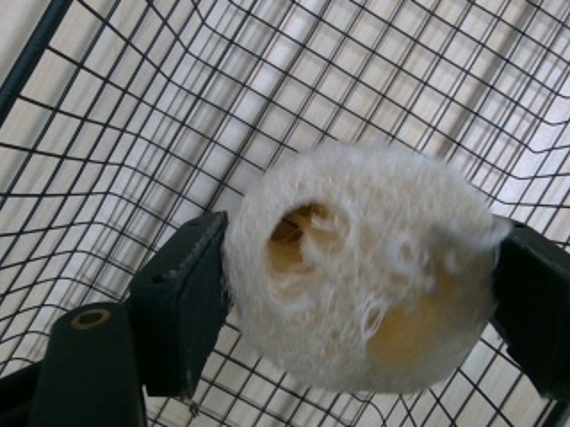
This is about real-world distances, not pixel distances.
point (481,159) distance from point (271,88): 9.4 centimeters
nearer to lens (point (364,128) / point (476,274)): point (476,274)
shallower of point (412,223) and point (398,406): point (412,223)
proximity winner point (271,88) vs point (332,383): point (332,383)
